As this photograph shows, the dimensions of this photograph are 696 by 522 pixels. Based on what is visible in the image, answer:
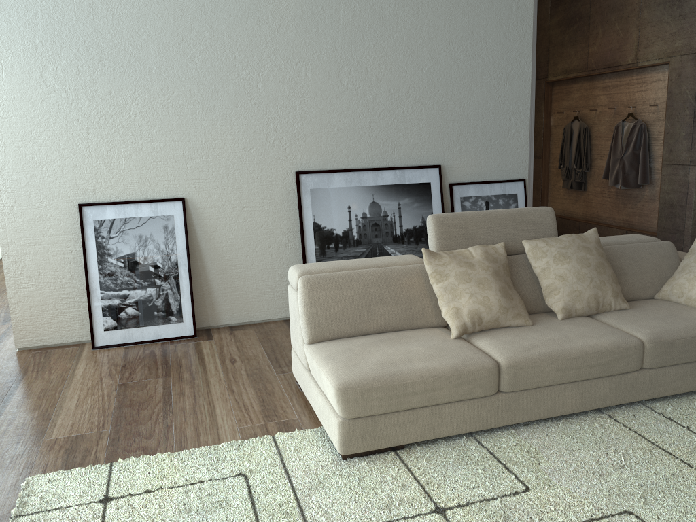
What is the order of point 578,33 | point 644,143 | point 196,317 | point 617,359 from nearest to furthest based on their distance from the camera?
point 617,359 < point 196,317 < point 644,143 < point 578,33

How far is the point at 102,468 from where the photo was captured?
8.43ft

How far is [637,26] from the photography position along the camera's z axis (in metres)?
6.11

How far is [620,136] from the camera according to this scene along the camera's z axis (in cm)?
645

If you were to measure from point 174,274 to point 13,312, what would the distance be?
1092 mm

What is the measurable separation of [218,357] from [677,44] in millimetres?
5066

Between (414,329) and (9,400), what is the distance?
2.27 meters

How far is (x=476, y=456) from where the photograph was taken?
8.49ft

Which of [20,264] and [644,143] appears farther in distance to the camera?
[644,143]

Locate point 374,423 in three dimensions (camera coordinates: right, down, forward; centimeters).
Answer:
(11, 69, 257)

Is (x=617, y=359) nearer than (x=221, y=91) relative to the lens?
Yes

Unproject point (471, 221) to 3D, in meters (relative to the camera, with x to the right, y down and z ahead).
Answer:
(0.69, -0.22, 3.35)

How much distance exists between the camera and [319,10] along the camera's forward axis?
4332mm

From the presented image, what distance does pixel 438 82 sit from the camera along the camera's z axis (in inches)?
185

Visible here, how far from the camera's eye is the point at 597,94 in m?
6.90

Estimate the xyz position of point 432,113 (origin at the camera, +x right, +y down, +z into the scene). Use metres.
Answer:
(0.66, -1.16, 4.73)

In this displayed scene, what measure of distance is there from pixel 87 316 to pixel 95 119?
137 centimetres

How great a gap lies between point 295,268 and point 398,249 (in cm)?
162

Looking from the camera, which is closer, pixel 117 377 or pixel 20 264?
pixel 117 377

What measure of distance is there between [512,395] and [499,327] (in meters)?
0.44

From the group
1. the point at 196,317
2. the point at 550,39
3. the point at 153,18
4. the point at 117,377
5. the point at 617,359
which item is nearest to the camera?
the point at 617,359

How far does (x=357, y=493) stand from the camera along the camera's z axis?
92.3 inches

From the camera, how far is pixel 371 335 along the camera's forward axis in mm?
3056
